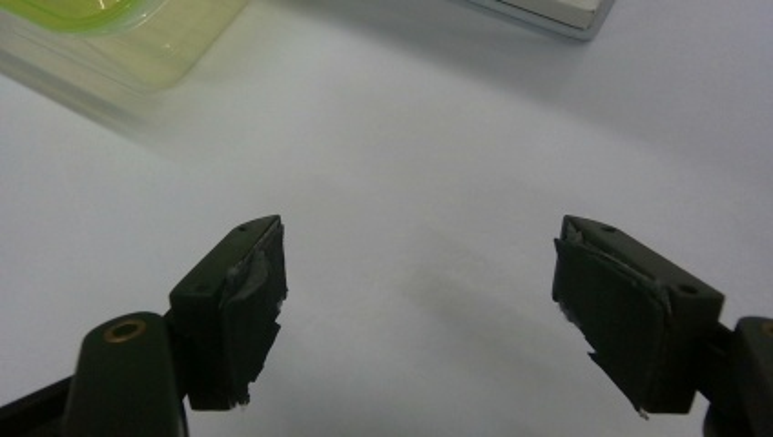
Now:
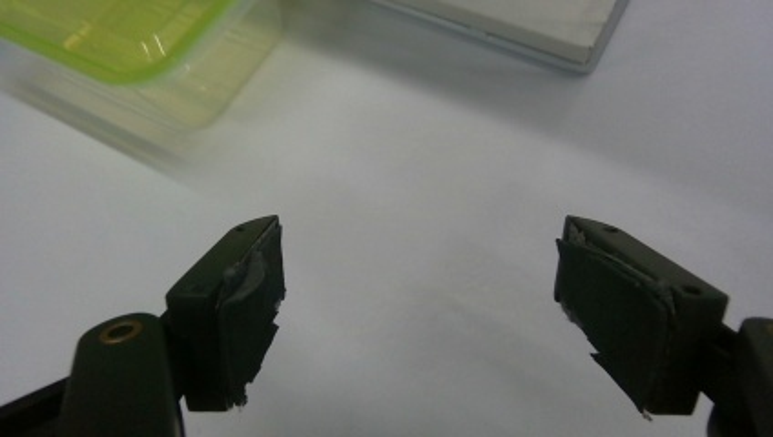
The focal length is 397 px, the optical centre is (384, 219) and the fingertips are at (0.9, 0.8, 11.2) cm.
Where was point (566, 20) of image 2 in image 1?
out of view
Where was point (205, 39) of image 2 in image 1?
out of view
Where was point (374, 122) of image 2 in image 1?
[359, 89]
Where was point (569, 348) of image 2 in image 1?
[565, 341]
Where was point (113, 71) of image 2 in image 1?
[57, 16]
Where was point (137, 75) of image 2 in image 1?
[86, 22]
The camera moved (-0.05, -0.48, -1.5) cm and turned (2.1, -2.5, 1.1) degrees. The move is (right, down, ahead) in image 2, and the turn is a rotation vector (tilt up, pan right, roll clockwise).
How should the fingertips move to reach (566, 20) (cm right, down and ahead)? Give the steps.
Same point in image 1: out of view, so can't triangulate
Depth ~ 18.8 cm
Right of the camera = (x - centre x) * depth / focal length = (566 - 384) * 18.8 / 397 = 8.6 cm
Down from the camera = (y - centre y) * depth / focal length = (20 - 219) * 18.8 / 397 = -9.4 cm
Offset = (right, down, depth) - fingertips = (8.6, -9.4, 18.8) - (0.9, 0.8, 11.2) = (7.7, -10.2, 7.6) cm
Between the fingers? no
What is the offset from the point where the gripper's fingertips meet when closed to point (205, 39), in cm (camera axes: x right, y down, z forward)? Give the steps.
Same point in image 1: out of view, so can't triangulate
Depth ~ 16.9 cm
Right of the camera ~ -7.7 cm
Down from the camera ~ -7.8 cm
Offset = (right, down, depth) - fingertips = (-7.7, -7.8, 16.9) - (0.9, 0.8, 11.2) = (-8.6, -8.6, 5.7) cm
Between the fingers? no
